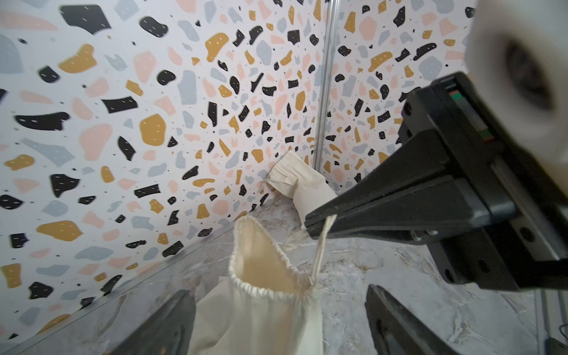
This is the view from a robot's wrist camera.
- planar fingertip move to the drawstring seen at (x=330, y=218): 3 centimeters right / 2 centimeters up
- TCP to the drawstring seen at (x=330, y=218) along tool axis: 3 centimeters
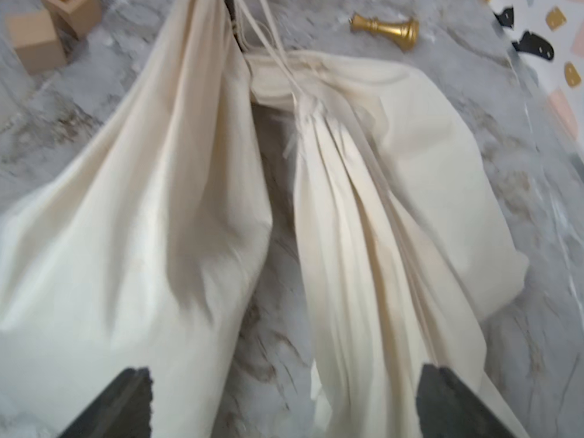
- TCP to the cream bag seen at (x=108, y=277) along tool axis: 7 centimeters
